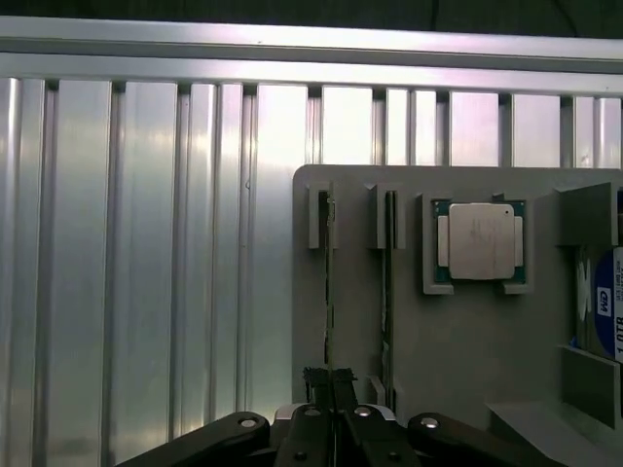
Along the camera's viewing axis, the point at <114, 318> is 0.23 meters out.
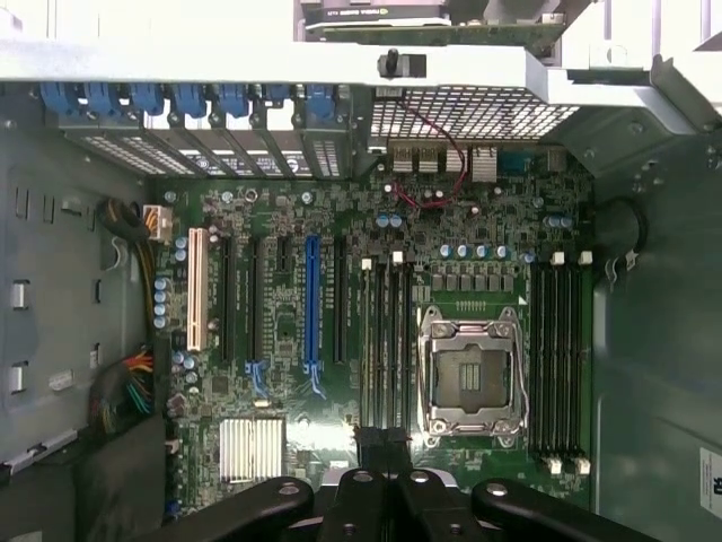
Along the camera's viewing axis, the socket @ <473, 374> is 0.33 meters out.
